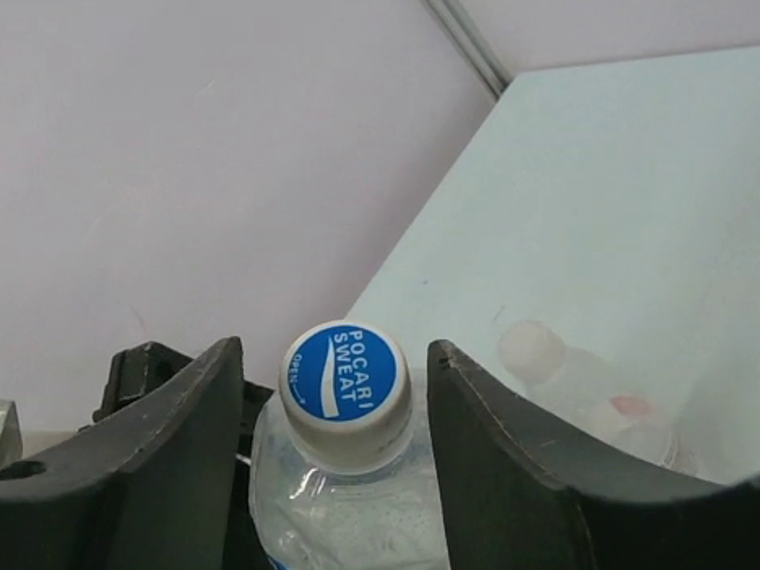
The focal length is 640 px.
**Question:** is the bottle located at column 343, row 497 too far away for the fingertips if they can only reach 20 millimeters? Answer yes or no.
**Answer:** yes

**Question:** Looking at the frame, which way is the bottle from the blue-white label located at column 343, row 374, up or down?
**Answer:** down

